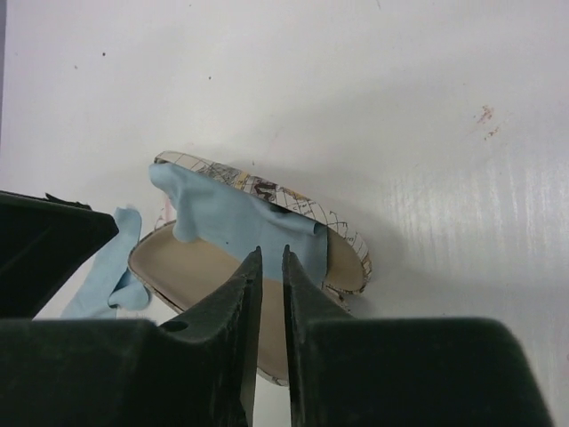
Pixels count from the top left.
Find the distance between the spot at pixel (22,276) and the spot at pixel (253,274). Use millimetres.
107 millimetres
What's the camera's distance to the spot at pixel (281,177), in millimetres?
231 millimetres
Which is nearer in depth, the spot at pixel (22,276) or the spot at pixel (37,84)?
The spot at pixel (22,276)
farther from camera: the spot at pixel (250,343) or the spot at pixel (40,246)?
The spot at pixel (40,246)
